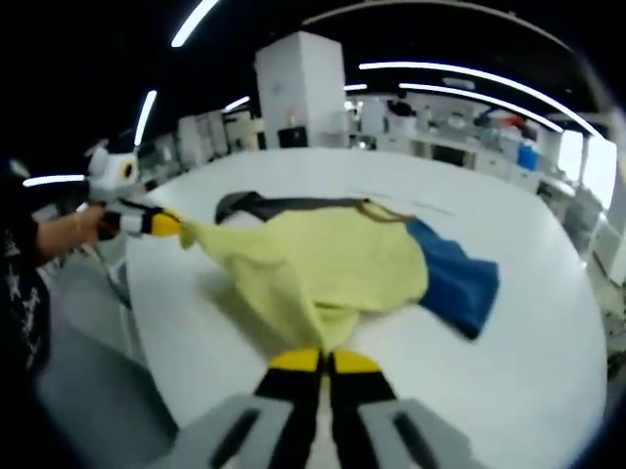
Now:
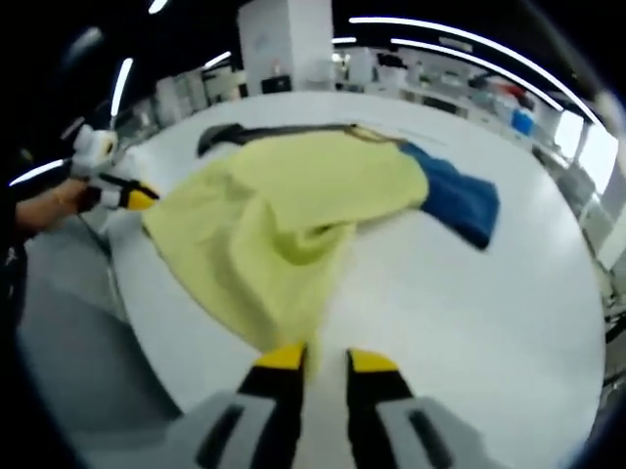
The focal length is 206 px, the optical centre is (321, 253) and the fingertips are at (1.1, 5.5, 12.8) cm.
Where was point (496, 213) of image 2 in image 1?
[493, 296]
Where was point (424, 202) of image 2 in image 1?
[423, 297]
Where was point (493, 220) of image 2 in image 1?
[488, 307]
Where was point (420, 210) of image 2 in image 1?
[418, 304]
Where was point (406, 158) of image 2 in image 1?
[412, 242]
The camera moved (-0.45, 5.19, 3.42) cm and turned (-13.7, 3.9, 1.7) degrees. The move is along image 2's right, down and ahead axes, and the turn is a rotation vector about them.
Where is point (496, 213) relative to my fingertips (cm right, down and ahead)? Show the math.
In image 1: (493, 296)
Lens distortion: too large to triangulate
Estimated depth ≈ 17.9 cm
Right of the camera ≈ 21.2 cm
Down from the camera ≈ -4.8 cm
Offset = (right, down, depth) - fingertips = (21.2, -4.8, 17.9) - (1.1, 5.5, 12.8) = (20.1, -10.3, 5.1) cm
Between the fingers? no
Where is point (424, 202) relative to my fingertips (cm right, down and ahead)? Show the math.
In image 1: (423, 297)
Lens distortion: too large to triangulate
Estimated depth ≈ 20.5 cm
Right of the camera ≈ 11.6 cm
Down from the camera ≈ -5.7 cm
Offset = (right, down, depth) - fingertips = (11.6, -5.7, 20.5) - (1.1, 5.5, 12.8) = (10.5, -11.2, 7.7) cm
Between the fingers? no
